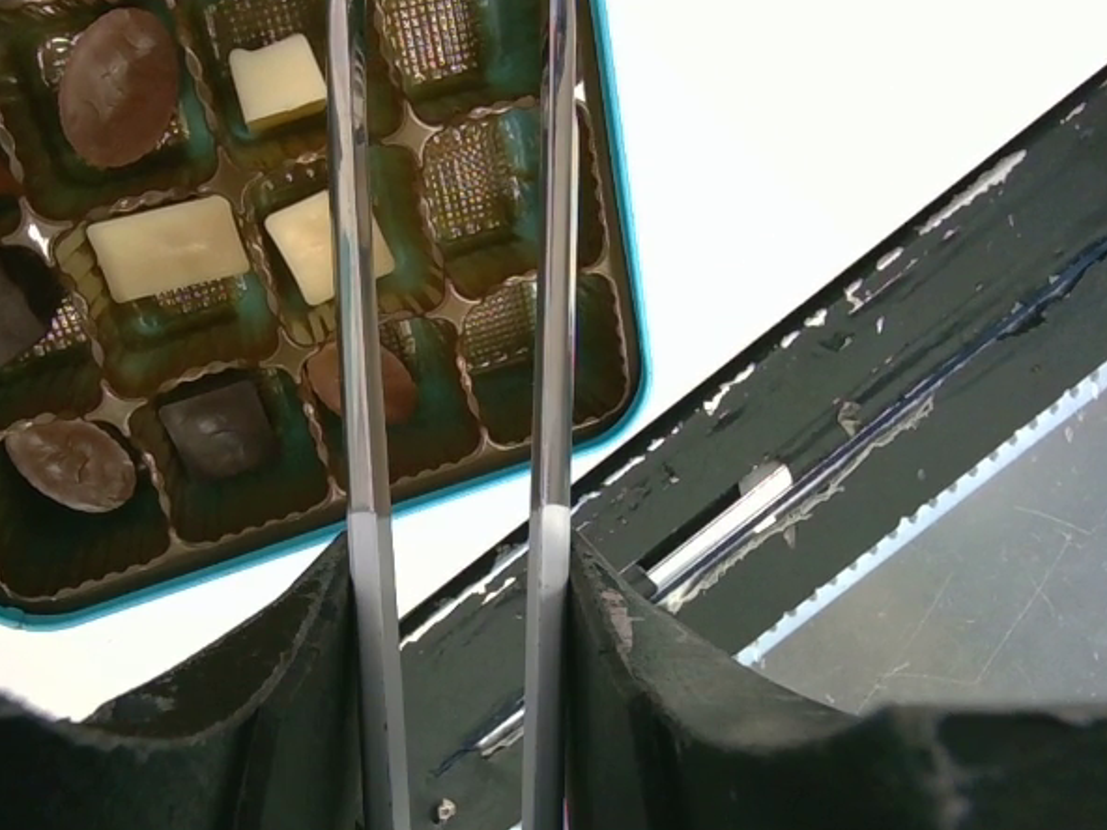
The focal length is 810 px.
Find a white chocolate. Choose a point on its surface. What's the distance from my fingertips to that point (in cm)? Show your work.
Where the fingertips would meet: pixel (462, 543), depth ≈ 14.9 cm
White chocolate: pixel (171, 247), depth ≈ 20.7 cm
Forward = object depth - fingertip depth = 20.7 - 14.9 = 5.8 cm
Right of the fingertips ≈ -7.6 cm
Down from the fingertips ≈ -6.9 cm
Total distance = √(forward² + right² + down²) = √(5.8² + (-7.6)² + (-6.9)²) = 11.8 cm
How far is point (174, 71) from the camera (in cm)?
18.8
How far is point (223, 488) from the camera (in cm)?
23.1
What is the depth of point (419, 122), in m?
0.19
